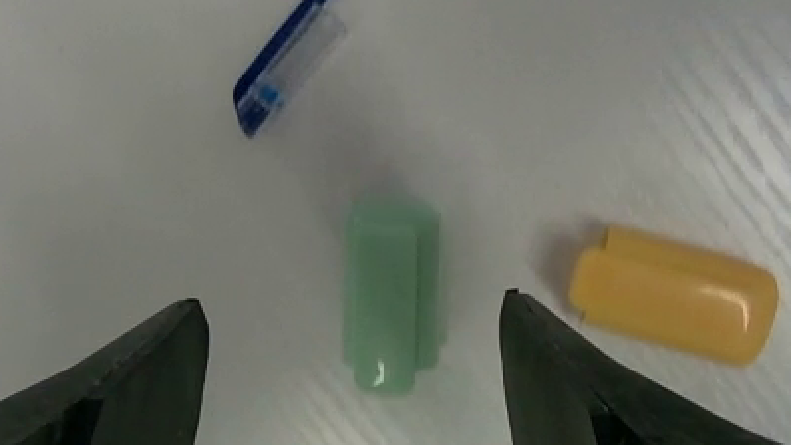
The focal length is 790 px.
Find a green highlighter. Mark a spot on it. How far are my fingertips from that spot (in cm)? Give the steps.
Where the fingertips would meet: at (352, 312), depth: about 14.9 cm
Green highlighter: at (396, 229), depth: about 17.8 cm
Forward = object depth - fingertip depth = 17.8 - 14.9 = 2.9 cm
Right of the fingertips: about 0.9 cm
Down from the fingertips: about -1.5 cm
Straight-line distance = sqrt(forward^2 + right^2 + down^2) = sqrt(2.9^2 + 0.9^2 + (-1.5)^2) = 3.4 cm
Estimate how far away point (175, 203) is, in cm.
20.1
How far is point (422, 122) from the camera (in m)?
0.187
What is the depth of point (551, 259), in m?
0.185
